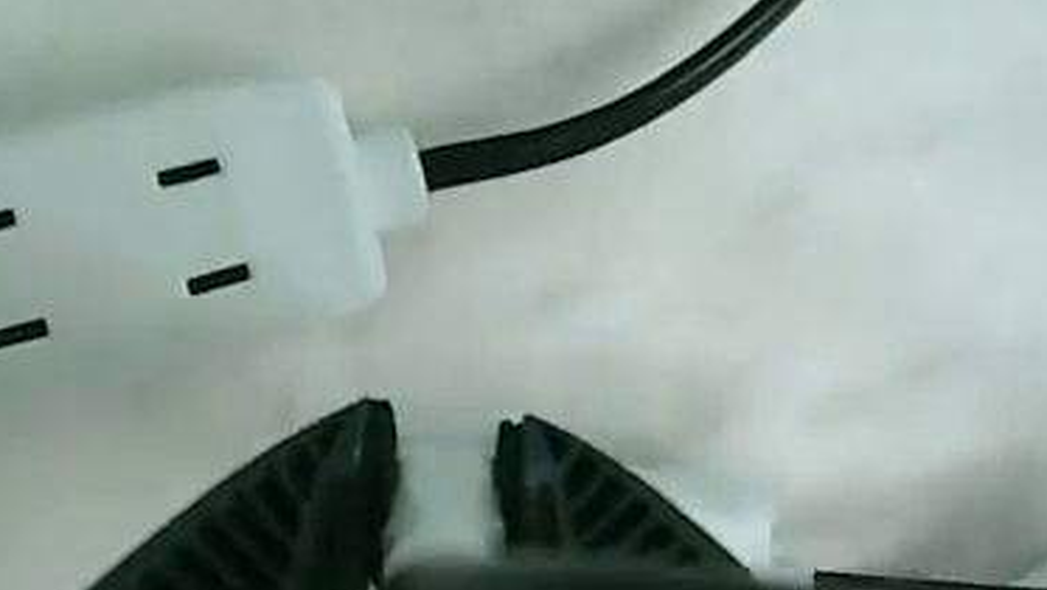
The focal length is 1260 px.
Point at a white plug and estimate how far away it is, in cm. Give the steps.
Position in the image: (116, 234)
Opposite edges: (139, 103), (199, 334)
Apparent size = sqrt((199 - 139)^2 + (334 - 103)^2) = 239 px
Actual size ≈ 2.5 cm
Distance = focal length * actual size / apparent size = 1260 * 2.5 / 239 = 13.2 cm
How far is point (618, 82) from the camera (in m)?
0.158
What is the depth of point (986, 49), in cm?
16.5
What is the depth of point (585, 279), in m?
0.158
